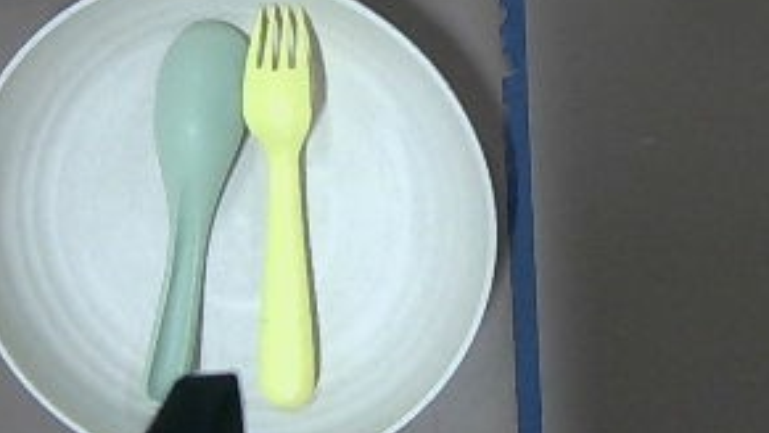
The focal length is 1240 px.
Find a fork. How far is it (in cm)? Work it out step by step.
Position in the image: (281, 43)
Edges: (278, 6), (281, 405)
Size in pixels = √((281 - 278)² + (405 - 6)²) = 399 px
Actual size ≈ 15.4 cm
Depth = focal length × actual size / size in pixels = 1240 × 15.4 / 399 = 47.9 cm
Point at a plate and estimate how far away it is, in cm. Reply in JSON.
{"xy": [59, 207], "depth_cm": 47.4}
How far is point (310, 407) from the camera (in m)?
0.483
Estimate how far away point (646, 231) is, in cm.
48.0
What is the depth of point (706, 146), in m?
0.474
